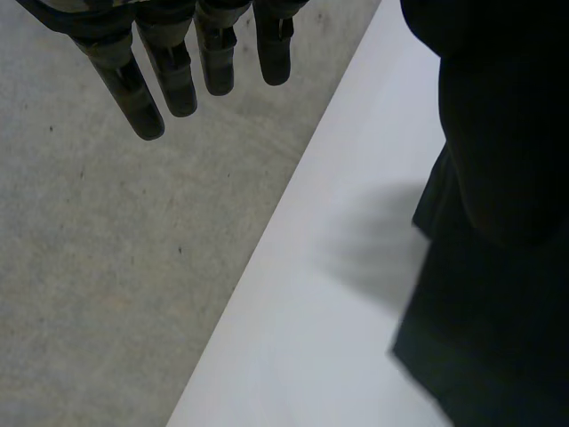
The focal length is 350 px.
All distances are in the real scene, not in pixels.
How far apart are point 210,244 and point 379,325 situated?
35.5cm

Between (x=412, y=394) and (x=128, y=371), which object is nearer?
(x=412, y=394)

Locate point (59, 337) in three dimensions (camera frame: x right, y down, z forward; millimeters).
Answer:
(-307, 165, 469)

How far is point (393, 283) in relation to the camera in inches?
8.60

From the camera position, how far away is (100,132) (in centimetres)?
46.7

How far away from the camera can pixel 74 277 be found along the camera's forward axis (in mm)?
470

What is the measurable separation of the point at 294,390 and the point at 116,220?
0.350 meters

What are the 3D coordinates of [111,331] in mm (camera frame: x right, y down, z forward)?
(-245, 162, 489)

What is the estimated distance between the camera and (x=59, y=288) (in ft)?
1.525

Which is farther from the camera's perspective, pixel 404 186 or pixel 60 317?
pixel 60 317

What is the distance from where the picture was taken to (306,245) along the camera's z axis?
36.9 centimetres

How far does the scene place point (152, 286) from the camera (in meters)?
0.502

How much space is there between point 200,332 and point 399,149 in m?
0.401

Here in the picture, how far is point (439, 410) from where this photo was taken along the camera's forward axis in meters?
0.153

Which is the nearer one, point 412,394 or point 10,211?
point 412,394

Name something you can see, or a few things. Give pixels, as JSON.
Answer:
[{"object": "shorts", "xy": [489, 338]}]

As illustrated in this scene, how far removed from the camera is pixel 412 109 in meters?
0.300

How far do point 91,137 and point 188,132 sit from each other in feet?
0.420
